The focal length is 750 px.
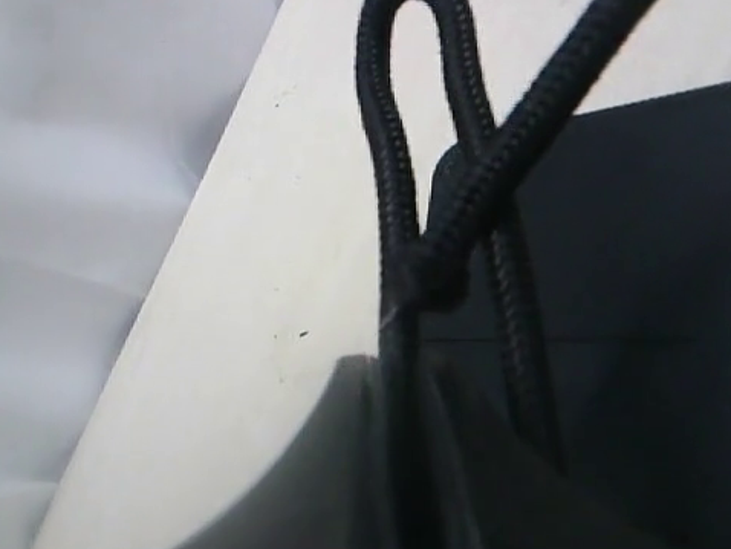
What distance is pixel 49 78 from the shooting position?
41.3 cm

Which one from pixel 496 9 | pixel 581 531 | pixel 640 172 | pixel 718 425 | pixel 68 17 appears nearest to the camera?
pixel 581 531

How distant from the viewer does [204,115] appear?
0.470 m

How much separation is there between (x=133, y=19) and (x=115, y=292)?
0.525ft

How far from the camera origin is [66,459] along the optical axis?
18.79 inches

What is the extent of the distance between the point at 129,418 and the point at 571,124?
0.338 m

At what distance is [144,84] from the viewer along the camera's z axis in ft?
1.455

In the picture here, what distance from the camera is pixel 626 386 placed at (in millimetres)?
162

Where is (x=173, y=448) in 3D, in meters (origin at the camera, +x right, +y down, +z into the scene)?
(-0.099, 0.090, 0.401)

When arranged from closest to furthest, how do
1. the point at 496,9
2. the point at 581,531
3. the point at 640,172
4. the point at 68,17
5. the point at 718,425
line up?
the point at 581,531 < the point at 718,425 < the point at 640,172 < the point at 496,9 < the point at 68,17

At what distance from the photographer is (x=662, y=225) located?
0.166 m

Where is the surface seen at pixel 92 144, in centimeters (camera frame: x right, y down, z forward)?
(-15.5, -7.4, 43.4)

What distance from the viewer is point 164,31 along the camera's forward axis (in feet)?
1.443

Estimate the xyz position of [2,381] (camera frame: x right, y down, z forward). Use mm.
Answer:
(-205, 60, 441)

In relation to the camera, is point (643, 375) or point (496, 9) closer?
point (643, 375)

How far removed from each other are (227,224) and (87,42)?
4.88 inches

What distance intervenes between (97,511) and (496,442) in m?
0.399

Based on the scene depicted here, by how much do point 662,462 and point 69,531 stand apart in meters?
0.394

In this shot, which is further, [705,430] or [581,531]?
[705,430]

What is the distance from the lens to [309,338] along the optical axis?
1.144 ft

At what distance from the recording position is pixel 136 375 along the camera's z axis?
17.86 inches

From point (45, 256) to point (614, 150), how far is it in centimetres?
34.9
